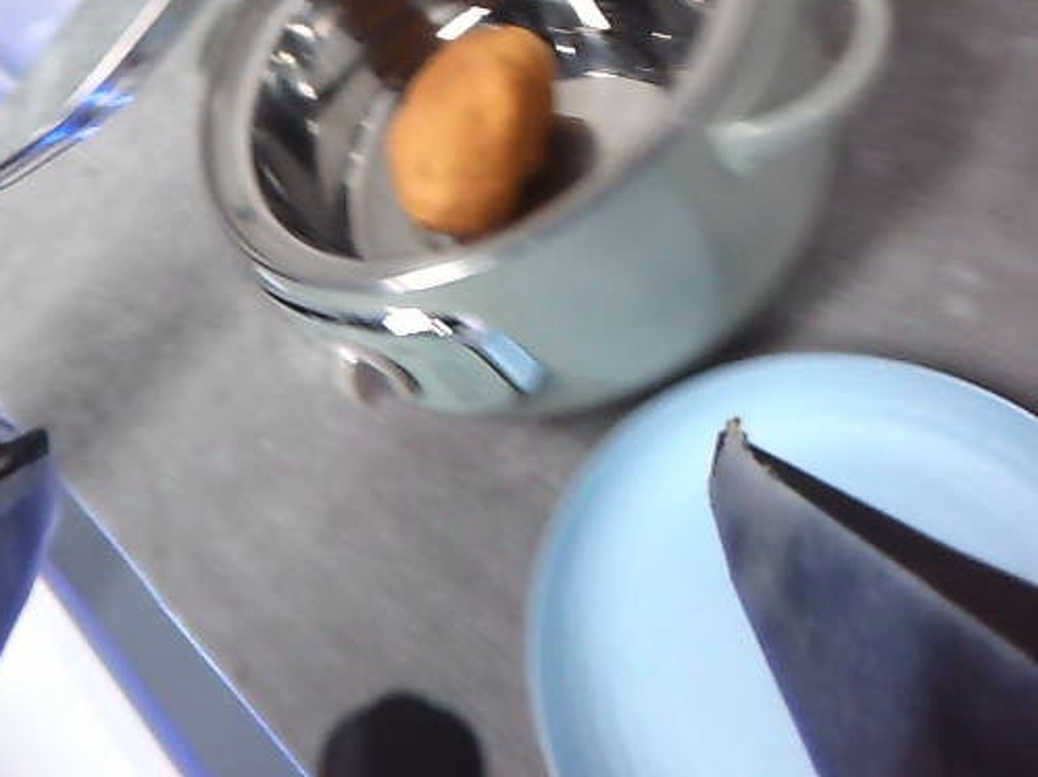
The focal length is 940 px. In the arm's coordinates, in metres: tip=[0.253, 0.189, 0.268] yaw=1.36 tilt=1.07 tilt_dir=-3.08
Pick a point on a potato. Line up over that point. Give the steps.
Potato: pixel (474, 128)
Where the gripper would land: (720, 757)
Gap right in the image ≈ -0.032 m
Gap up in the image ≈ 0.213 m
Image right, in the arm's axes = (cos(yaw), sin(yaw)) = (cos(1.36), sin(1.36)) = (0.209, 0.978)
Image up, in the arm's axes = (-sin(yaw), cos(yaw)) = (-0.978, 0.209)
Move = gap right × image right + gap up × image up = -0.032 × (0.209, 0.978) + 0.213 × (-0.978, 0.209) = (-0.215, 0.013) m
Target = tip + move = (0.253, 0.189) + (-0.215, 0.013) = (0.038, 0.202) m
Length of the move = √((-0.215)² + 0.013²) = 0.215 m
Lined up before moving (within 0.02 m)? 0.215 ≥ 0.02, so no
